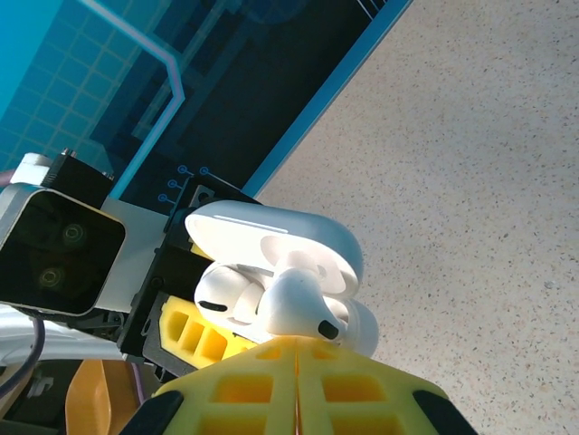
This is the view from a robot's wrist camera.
**Give me the difference in range between point column 50, row 63 and point column 243, row 245, the first being farther.
A: 25.0 centimetres
B: 40.4 centimetres**
B

**Give me the difference in range between point column 474, row 53 and point column 453, row 232, the first being farther.
A: 13.6 centimetres
B: 28.5 centimetres
C: 6.5 centimetres
D: 3.1 centimetres**
C

**Give me the difference in range between point column 365, row 142 and point column 288, row 294, the first being farther.
A: 48.0 centimetres
B: 79.9 centimetres
C: 133.0 centimetres
D: 221.4 centimetres**
A

**Tell me the distance from the viewpoint to point column 52, row 197.
A: 7.2 centimetres
B: 14.0 centimetres**
B

**How far off is point column 453, row 232 from point column 288, row 294?
A: 189.5 centimetres
B: 65.7 centimetres
C: 38.7 centimetres
D: 111.6 centimetres**
C

